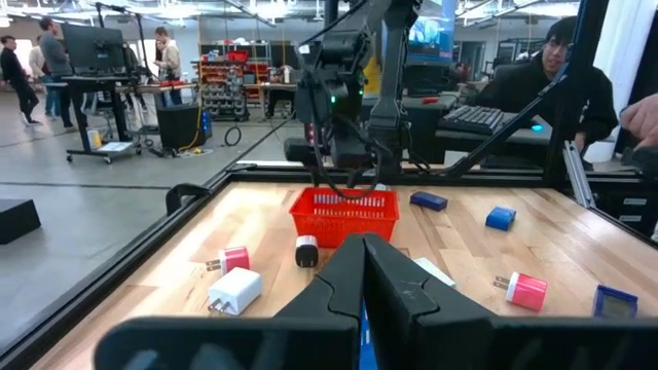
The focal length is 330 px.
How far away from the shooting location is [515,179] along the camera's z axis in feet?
2.402

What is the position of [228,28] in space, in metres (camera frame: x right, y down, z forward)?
(-1.434, -2.220, 4.595)

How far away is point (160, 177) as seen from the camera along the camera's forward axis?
128.00 inches

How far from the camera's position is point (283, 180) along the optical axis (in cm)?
75.5

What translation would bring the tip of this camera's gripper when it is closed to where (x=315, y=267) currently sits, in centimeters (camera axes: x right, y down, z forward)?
(-3.2, 8.5, 32.6)

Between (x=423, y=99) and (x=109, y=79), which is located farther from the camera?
(x=109, y=79)

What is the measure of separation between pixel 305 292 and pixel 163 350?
0.112 feet

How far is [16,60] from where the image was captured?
4.163m

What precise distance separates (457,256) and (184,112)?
4.090 metres

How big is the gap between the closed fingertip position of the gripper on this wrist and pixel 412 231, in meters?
0.442

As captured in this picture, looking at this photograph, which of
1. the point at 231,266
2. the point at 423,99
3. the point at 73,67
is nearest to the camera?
the point at 231,266

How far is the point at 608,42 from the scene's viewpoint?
3286mm

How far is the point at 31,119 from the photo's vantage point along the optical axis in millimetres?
4551

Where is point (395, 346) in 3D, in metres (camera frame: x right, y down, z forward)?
(0.013, 0.034, 0.071)

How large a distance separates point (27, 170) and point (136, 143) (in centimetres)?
104.5

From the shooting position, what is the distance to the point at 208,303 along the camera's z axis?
0.368 m

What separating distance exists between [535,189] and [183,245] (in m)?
0.700

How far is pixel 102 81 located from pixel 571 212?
160.60 inches

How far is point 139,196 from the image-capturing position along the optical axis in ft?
9.249

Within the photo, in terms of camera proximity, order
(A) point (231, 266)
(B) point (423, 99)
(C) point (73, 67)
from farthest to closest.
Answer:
(C) point (73, 67), (B) point (423, 99), (A) point (231, 266)

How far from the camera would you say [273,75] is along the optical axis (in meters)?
4.768

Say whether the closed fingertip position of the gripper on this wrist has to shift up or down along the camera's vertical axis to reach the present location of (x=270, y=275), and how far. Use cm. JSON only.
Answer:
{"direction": "down", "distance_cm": 9.2}

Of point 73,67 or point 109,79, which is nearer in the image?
point 73,67

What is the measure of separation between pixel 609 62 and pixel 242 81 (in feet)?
14.259

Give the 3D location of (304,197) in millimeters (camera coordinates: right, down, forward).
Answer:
(-43, 16, 534)

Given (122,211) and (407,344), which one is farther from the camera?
(122,211)

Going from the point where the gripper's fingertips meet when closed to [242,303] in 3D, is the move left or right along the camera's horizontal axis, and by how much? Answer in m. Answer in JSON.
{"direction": "left", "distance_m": 0.105}
